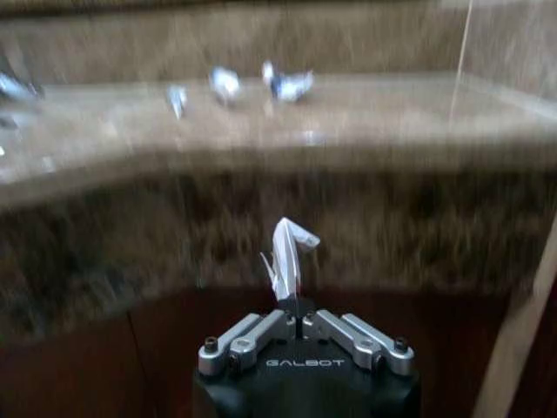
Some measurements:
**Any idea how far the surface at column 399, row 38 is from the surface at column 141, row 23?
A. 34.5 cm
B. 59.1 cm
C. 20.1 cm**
B.

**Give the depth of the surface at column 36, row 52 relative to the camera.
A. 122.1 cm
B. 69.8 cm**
B.

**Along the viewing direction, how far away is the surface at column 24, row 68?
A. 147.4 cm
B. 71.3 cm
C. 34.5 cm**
B.

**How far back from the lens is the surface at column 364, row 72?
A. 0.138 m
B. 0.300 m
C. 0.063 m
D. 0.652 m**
D.

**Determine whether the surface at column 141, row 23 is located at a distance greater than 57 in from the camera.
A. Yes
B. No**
B.

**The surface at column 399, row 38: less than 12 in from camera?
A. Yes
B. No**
B.

